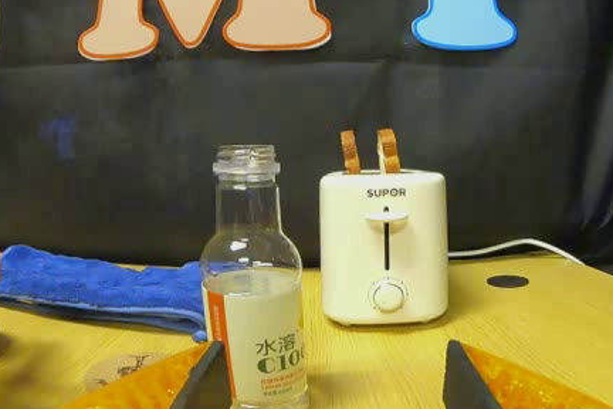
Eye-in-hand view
Using the bottle as the baseline, is the toaster closer to the camera or farther from it? farther
With the blue towel at <111, 294> as the fixed target, is the toaster moved down or up in the image? down
Horizontal direction for moving the toaster to the blue towel at <111, 294>? (left/right) left
